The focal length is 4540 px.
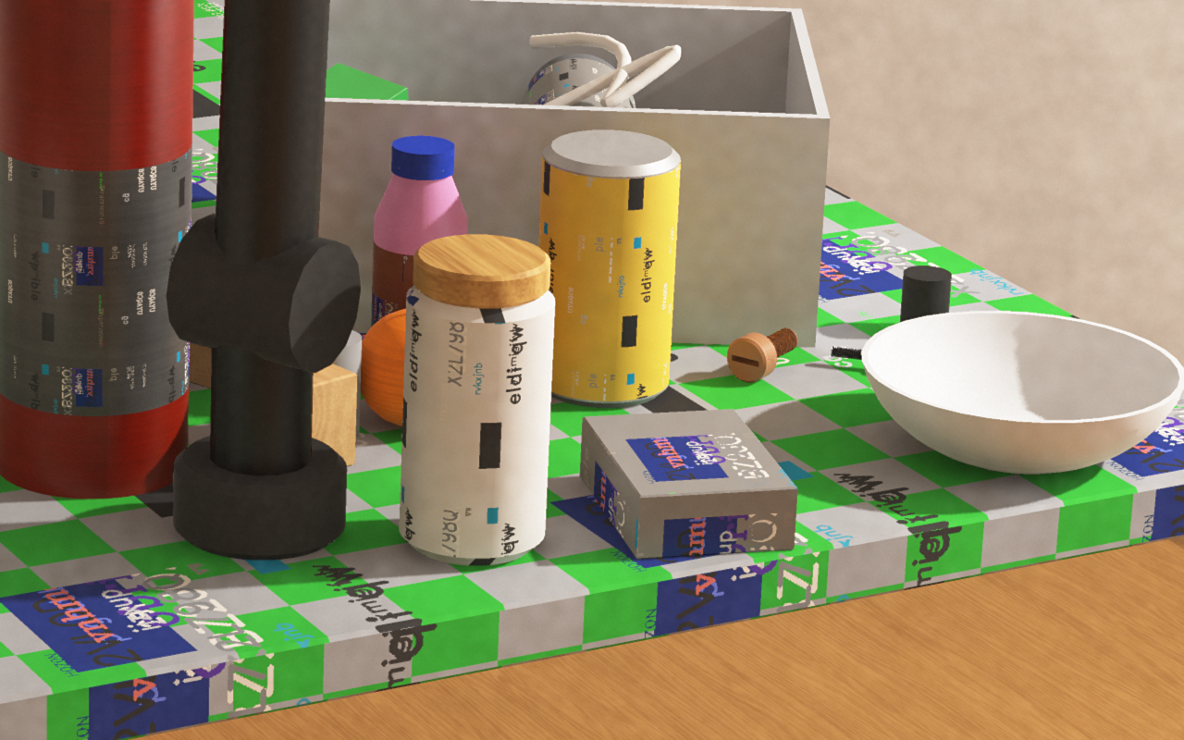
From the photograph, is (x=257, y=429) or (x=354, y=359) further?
(x=354, y=359)

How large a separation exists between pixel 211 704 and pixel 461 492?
0.157 metres

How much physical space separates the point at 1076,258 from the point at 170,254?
8.559ft

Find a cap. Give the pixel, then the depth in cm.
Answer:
(925,291), 229.0 cm

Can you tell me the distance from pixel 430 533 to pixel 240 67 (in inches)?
8.73

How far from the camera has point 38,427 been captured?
6.694ft

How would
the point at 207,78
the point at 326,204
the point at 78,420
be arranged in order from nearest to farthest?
1. the point at 78,420
2. the point at 326,204
3. the point at 207,78

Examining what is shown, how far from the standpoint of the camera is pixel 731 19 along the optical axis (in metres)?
2.422

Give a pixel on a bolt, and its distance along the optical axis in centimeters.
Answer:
(758, 353), 221.8 centimeters

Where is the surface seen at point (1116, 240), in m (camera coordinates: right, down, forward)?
(0.523, -0.130, 4.533)

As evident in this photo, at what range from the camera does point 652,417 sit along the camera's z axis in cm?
209.0

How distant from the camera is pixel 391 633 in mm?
1928

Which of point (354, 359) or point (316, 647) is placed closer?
point (316, 647)

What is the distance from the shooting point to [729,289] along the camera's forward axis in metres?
2.268

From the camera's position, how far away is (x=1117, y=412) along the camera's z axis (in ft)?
7.137

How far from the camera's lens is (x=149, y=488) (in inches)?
81.00

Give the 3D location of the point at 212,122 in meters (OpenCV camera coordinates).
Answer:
(-0.217, -0.141, 2.593)

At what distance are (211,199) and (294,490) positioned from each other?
50.9 centimetres

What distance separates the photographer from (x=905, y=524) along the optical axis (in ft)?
6.765
